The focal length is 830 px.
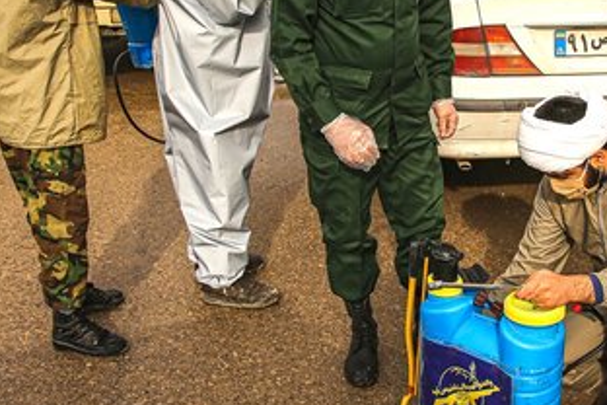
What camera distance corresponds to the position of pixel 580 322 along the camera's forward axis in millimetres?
2522

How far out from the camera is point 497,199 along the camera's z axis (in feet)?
14.4

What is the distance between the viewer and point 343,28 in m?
2.55

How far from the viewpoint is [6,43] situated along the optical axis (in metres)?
2.86

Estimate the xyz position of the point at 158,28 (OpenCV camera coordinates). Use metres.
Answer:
(-0.55, -0.67, 3.27)

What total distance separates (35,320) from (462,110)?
6.38ft

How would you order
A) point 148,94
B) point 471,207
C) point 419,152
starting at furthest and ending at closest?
point 148,94, point 471,207, point 419,152

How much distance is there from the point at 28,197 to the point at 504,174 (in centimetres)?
269

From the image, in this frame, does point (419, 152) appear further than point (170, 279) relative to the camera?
No

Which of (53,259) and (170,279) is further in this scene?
(170,279)

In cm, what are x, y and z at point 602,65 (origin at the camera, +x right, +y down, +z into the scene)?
(133, -61, 357)

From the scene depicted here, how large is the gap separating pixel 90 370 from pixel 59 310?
25 centimetres

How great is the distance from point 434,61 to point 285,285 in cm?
131

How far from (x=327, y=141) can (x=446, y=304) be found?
0.66 m

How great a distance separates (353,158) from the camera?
8.00ft

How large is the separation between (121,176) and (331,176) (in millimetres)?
2826

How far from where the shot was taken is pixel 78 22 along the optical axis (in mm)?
2984

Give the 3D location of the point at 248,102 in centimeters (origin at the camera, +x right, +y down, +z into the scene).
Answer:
(-21, -39, 326)

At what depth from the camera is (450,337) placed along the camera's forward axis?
2.17 meters

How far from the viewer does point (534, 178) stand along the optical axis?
183 inches

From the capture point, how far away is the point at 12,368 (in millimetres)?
3176

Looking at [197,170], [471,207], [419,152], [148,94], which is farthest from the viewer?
[148,94]

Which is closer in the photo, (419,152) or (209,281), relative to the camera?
(419,152)
